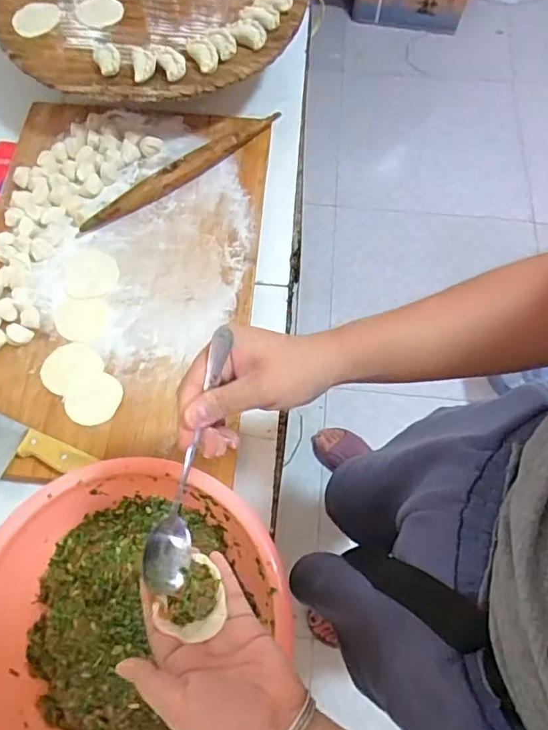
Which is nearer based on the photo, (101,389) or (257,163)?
(101,389)

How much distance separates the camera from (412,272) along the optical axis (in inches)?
61.39

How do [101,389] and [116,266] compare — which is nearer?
[101,389]

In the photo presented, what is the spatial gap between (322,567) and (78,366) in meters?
0.370

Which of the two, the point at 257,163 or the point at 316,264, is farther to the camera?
the point at 316,264

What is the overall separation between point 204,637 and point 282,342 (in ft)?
0.706

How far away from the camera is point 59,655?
49.6 centimetres

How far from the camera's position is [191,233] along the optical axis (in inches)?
28.47

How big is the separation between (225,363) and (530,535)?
214 millimetres

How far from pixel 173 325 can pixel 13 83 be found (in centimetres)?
54.8

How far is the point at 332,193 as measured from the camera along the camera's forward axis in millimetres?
1683

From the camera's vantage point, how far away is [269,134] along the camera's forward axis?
0.801 metres

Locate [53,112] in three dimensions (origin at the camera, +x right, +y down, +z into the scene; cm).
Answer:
(-33.9, -38.8, 79.5)

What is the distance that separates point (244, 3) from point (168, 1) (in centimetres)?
11.3

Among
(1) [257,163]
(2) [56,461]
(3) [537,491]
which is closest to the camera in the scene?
(3) [537,491]

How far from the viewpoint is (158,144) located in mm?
773

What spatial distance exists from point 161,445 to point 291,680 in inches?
12.55

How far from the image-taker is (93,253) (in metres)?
0.702

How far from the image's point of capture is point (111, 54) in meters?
0.692

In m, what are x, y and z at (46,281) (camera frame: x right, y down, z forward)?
(-0.298, -0.110, 0.677)

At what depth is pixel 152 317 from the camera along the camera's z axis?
670mm

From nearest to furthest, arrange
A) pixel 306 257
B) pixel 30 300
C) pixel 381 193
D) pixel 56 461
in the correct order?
pixel 56 461 → pixel 30 300 → pixel 306 257 → pixel 381 193

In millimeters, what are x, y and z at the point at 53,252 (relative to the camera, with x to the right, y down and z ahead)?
(-296, -151, 694)
